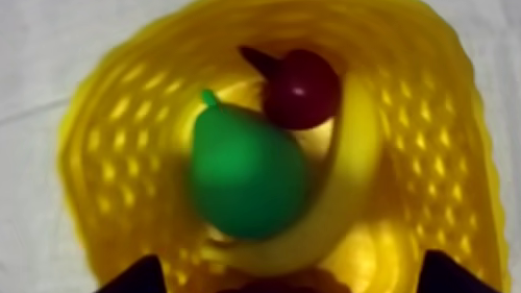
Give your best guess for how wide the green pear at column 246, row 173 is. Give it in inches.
About 2.6 in, judging by the image.
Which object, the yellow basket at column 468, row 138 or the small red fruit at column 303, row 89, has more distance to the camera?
I'd go with the small red fruit.
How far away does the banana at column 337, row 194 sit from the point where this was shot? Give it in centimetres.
About 23.1 cm from the camera.
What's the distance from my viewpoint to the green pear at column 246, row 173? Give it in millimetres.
Close to 201 mm.
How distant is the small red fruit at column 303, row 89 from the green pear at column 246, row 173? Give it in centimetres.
It comes to 5.4 cm.
